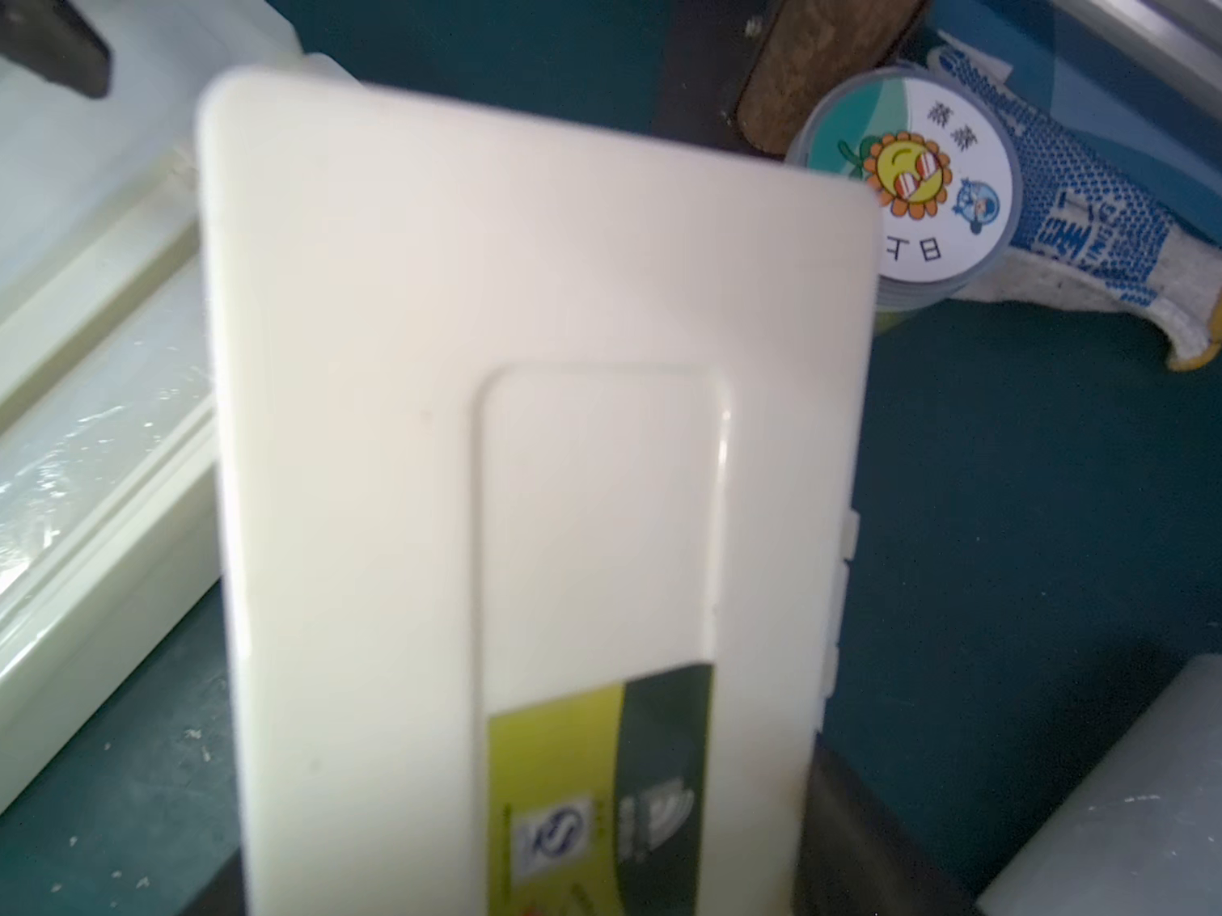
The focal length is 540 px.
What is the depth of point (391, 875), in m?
0.060
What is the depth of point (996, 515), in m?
0.266
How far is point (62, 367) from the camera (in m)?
0.194
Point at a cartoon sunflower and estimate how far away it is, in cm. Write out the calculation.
Pixel: (909, 166)
Edge pixels: (871, 146), (944, 200)
Size in the image = √((944 - 871)² + (200 - 146)²) = 91 px
Physical size ≈ 3.3 cm
Depth = focal length · physical size / size in the image = 540 · 3.3 / 91 = 19.6 cm
